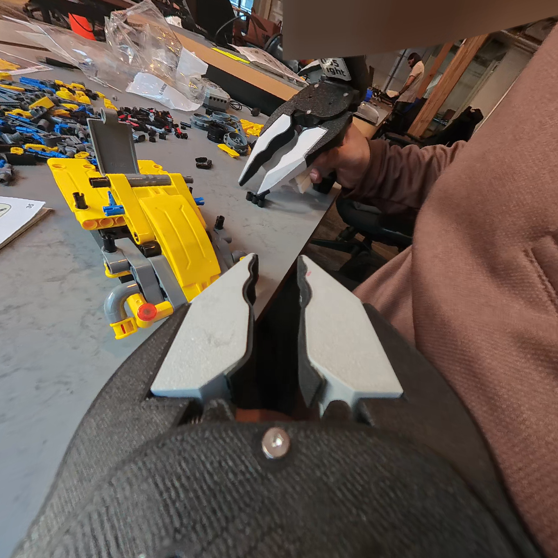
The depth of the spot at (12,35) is 42.0cm.
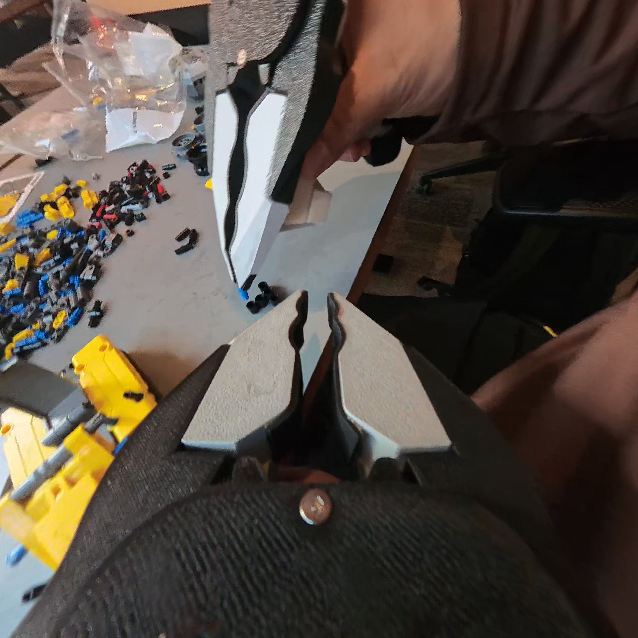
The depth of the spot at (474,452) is 6.2cm.
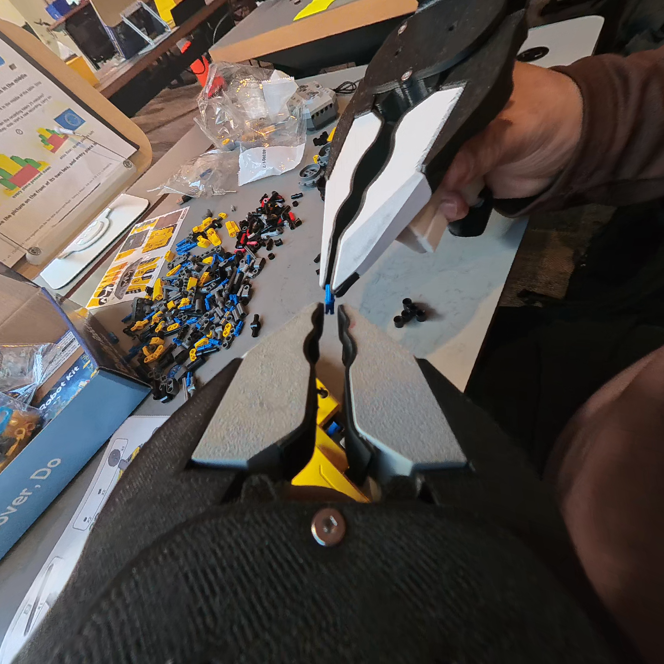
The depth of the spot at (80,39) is 354.8cm.
